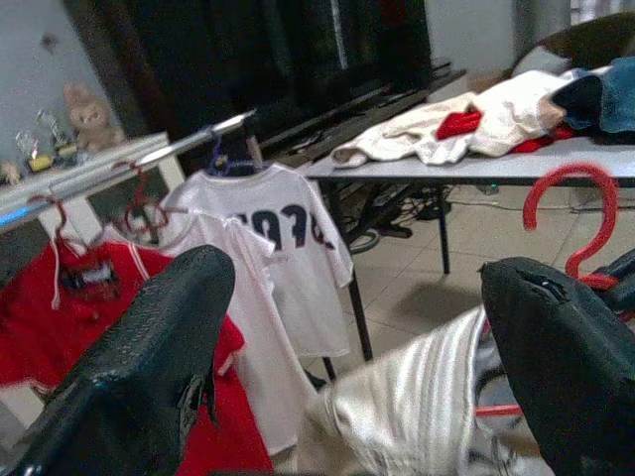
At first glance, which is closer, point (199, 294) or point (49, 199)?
point (199, 294)

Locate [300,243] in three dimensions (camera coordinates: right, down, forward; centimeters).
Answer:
(-4.5, 0.9, 93.5)

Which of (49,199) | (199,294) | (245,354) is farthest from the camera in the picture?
(245,354)

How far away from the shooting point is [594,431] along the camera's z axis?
6.5 cm

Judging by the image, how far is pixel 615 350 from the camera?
2.45 inches

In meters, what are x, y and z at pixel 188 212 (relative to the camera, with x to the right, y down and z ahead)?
(-0.243, -0.050, 0.744)

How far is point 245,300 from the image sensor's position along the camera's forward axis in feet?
2.704

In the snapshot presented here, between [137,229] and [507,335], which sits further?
[137,229]

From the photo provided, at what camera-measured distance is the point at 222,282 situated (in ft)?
0.309

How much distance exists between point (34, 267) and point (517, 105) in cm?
95.7

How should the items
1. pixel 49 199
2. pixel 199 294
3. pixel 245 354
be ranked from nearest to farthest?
pixel 199 294, pixel 49 199, pixel 245 354

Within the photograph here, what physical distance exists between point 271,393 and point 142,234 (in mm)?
463

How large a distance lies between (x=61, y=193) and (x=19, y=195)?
0.492 m

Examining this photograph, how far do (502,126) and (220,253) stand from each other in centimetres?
85.5

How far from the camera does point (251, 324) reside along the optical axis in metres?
0.847

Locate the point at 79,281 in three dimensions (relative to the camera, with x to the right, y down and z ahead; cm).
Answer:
(-41.2, 7.1, 68.8)

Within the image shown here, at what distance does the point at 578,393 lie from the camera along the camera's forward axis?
0.068m

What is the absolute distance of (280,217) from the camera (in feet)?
2.967

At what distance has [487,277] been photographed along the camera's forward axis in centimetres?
10.2

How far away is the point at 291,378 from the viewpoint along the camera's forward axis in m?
0.922

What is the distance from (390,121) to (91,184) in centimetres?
70.5

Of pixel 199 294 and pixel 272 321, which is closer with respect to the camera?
pixel 199 294

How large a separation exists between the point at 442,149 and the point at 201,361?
0.860 meters
